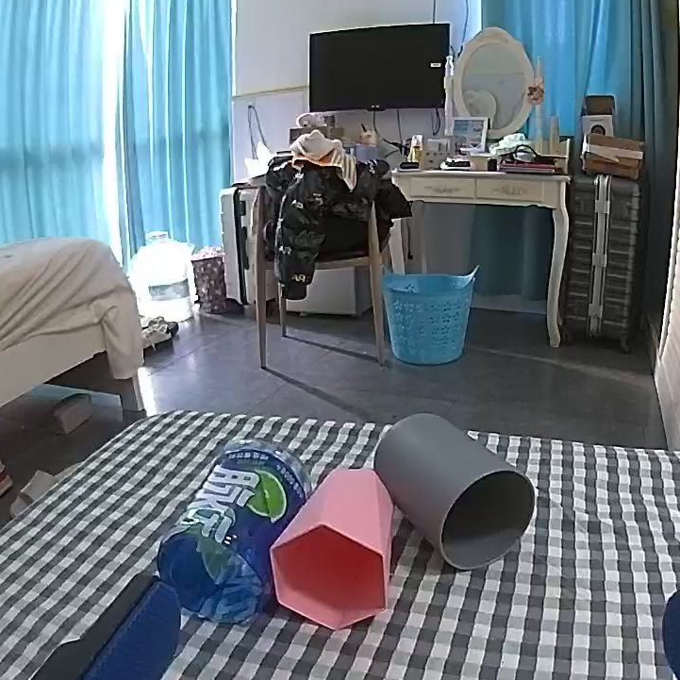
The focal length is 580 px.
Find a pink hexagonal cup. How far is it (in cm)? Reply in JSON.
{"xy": [332, 557], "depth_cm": 30.0}
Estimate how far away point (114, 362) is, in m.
1.634
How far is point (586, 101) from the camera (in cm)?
231.0
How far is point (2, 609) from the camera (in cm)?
29.5
